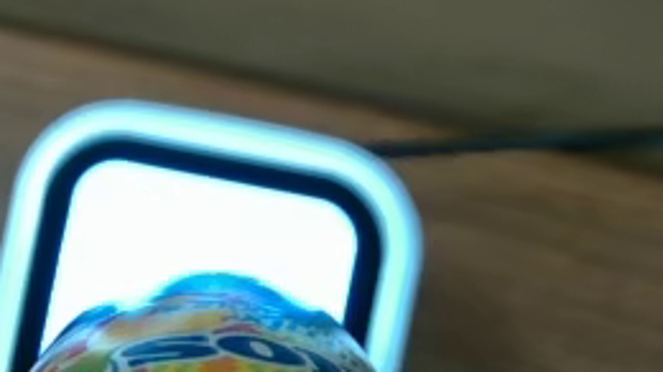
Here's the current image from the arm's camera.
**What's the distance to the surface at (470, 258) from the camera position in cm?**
27.7

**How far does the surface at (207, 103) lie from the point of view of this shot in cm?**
28.8

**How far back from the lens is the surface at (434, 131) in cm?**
29.7

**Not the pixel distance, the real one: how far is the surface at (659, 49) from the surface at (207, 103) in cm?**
14.0

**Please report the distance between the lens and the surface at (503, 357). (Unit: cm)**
26.5

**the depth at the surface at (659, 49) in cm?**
26.0

